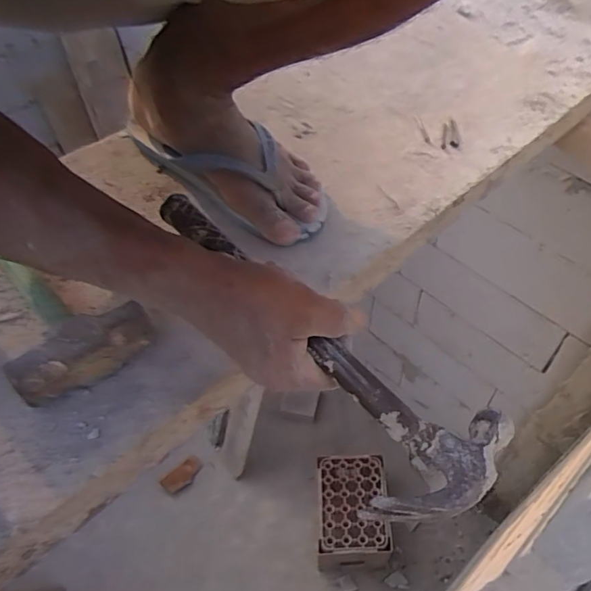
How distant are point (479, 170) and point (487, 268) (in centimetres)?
100.5

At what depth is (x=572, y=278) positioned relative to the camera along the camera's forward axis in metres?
1.307

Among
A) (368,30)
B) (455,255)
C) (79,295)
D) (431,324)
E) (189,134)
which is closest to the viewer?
(368,30)

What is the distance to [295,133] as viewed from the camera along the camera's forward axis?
2.012 feet

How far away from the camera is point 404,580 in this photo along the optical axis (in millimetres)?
2080

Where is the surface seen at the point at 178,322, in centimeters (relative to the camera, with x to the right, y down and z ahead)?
(-9.3, 2.6, 43.2)

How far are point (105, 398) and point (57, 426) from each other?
0.038 m

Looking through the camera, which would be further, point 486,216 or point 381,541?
point 381,541

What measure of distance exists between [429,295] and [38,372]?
1.560 metres

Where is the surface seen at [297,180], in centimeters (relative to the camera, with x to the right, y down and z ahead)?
(0.6, -10.8, 52.9)

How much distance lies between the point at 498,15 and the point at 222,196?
58.6 cm

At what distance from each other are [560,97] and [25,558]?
780mm

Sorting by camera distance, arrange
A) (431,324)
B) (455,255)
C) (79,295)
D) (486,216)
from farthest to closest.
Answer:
(431,324) → (455,255) → (486,216) → (79,295)

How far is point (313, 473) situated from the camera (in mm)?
2497

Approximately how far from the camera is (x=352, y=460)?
88.08 inches

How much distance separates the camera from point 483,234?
1.476m

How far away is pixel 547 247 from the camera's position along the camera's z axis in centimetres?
134.4

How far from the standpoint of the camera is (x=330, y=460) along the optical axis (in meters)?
2.215

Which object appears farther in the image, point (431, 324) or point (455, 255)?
point (431, 324)

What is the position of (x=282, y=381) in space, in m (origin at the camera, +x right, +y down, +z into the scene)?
(-0.007, 0.054, 0.311)

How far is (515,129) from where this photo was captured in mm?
641

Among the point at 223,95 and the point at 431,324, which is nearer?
the point at 223,95

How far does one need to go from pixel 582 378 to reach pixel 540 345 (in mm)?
178
